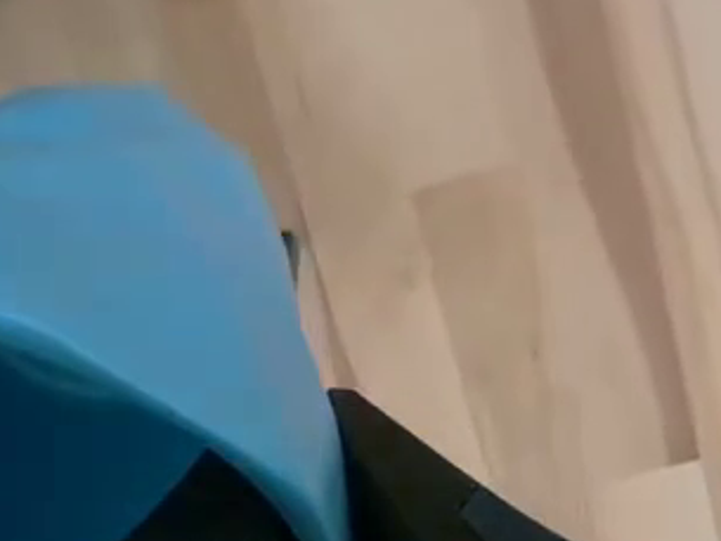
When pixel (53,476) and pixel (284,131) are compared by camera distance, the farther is pixel (284,131).
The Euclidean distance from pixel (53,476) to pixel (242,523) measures 9 centimetres.
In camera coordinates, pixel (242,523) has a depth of 7 centimetres.
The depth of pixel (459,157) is 34 centimetres.
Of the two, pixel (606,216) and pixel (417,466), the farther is pixel (606,216).
